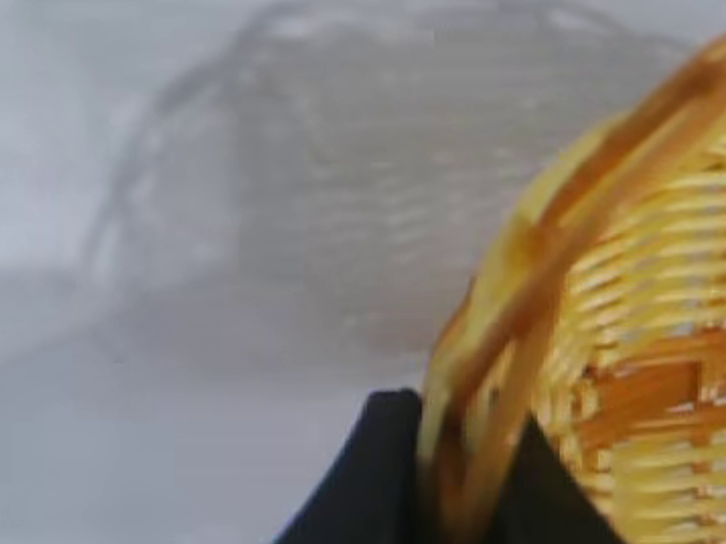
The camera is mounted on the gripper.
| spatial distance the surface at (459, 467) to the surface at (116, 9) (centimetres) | 8.6 |
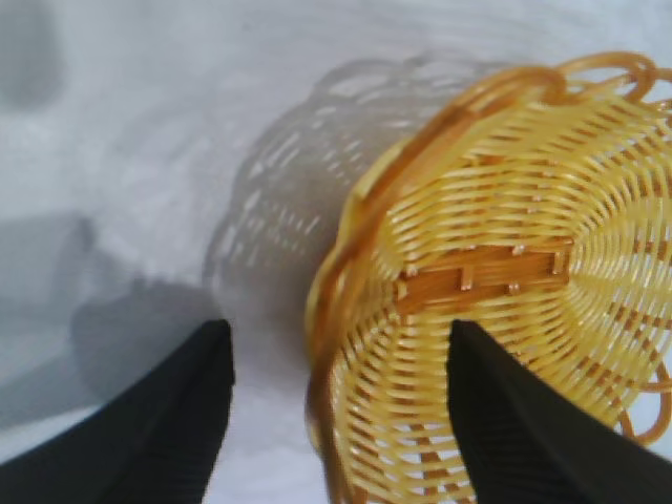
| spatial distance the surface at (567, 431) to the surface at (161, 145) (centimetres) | 8.4 |
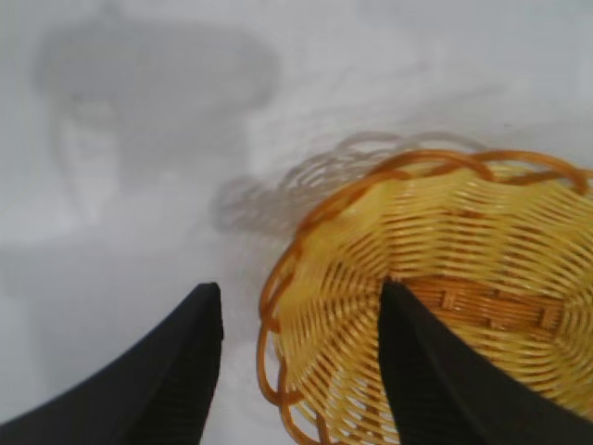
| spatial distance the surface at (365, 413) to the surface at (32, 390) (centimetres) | 11.8 |
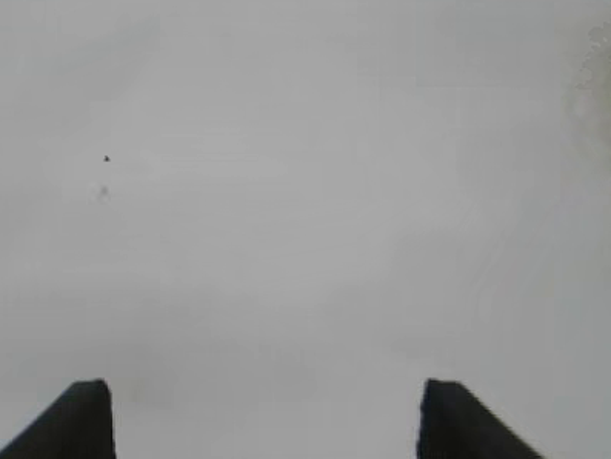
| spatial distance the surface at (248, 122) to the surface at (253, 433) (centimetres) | 15.3 |
